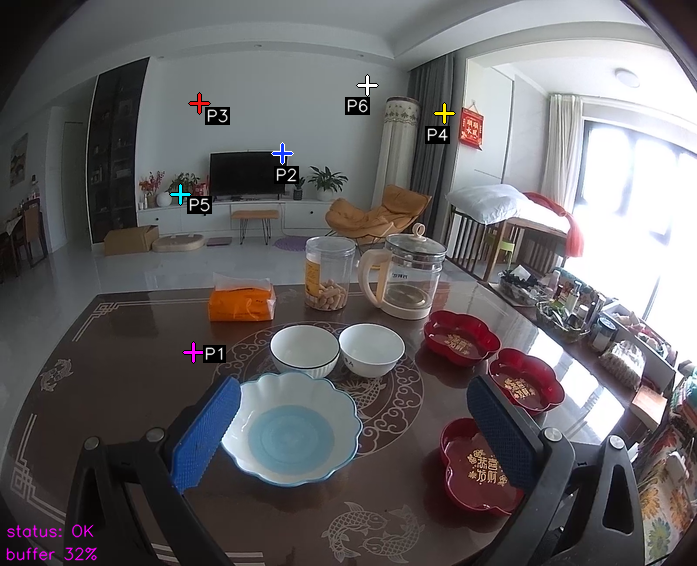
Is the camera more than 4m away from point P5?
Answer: no
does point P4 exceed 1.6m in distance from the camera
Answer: yes
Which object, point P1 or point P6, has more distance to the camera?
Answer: point P6
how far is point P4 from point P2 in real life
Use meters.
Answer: 1.76
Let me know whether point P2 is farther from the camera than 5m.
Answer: no
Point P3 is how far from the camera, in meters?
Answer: 2.00
